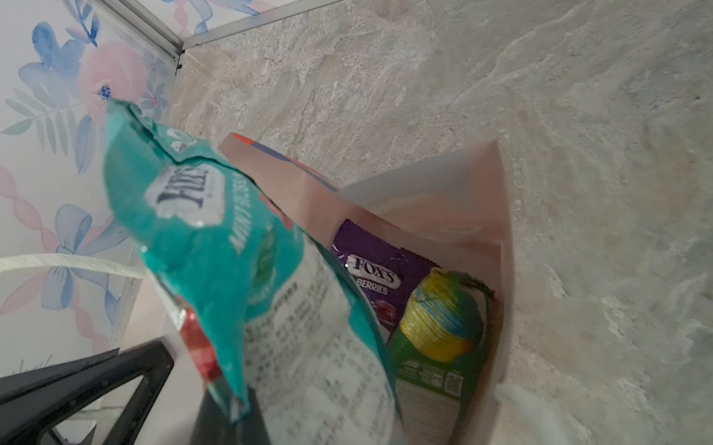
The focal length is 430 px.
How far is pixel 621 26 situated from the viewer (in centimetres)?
42.9

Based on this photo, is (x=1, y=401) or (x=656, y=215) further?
(x=656, y=215)

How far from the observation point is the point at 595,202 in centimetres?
40.4

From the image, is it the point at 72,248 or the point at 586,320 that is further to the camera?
the point at 72,248

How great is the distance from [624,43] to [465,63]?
119 mm

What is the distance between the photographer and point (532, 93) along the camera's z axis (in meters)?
0.441

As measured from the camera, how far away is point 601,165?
0.409 meters

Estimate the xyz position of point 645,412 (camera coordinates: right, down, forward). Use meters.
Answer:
(0.177, 0.111, 0.366)

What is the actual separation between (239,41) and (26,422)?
58.3 cm

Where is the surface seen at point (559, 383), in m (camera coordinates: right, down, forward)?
(0.137, 0.105, 0.385)

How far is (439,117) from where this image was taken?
1.540 feet

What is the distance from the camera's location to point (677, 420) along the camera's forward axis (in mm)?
361

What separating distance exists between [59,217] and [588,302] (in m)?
0.609

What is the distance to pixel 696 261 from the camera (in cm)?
37.6

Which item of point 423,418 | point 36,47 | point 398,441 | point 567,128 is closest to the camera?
point 398,441

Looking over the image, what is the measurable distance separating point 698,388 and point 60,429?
0.385m

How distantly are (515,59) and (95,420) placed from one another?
461 mm

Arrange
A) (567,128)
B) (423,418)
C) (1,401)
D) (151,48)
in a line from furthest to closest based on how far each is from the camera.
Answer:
1. (151,48)
2. (567,128)
3. (423,418)
4. (1,401)

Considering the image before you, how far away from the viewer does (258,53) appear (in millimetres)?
601

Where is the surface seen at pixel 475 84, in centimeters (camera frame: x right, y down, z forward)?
(11.0, -13.0, 46.4)

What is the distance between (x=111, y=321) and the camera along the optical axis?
635 millimetres

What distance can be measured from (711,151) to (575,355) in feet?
0.545

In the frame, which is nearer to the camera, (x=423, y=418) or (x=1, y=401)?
(x=1, y=401)
